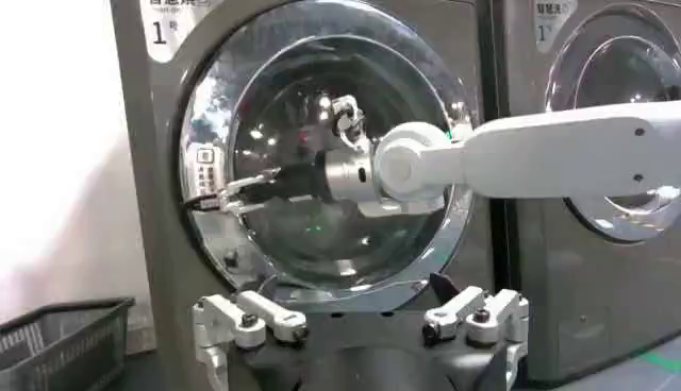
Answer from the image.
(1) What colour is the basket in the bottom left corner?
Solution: Dark grey or black.
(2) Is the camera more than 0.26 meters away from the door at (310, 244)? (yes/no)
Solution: Yes
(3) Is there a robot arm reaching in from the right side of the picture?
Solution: Yes, there is.
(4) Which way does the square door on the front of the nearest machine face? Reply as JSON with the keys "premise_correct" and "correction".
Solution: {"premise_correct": false, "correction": "The door on the front of the nearest machine is round, not square. It faces the camera."}
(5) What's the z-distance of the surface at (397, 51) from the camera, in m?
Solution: 0.625 meters
